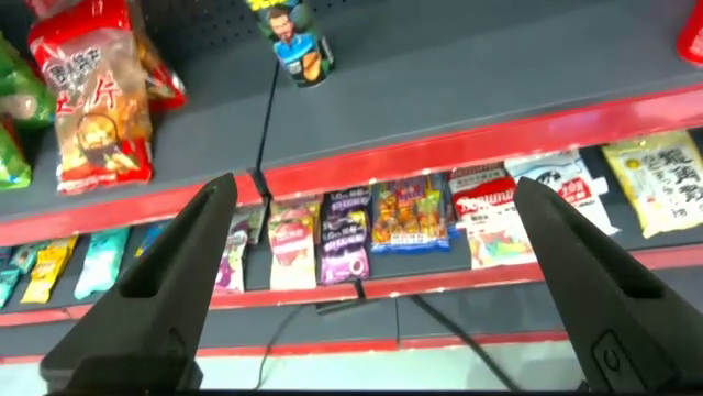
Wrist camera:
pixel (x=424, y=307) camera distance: 1064 millimeters
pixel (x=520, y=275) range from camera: 687 millimeters
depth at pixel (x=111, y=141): 481 millimeters
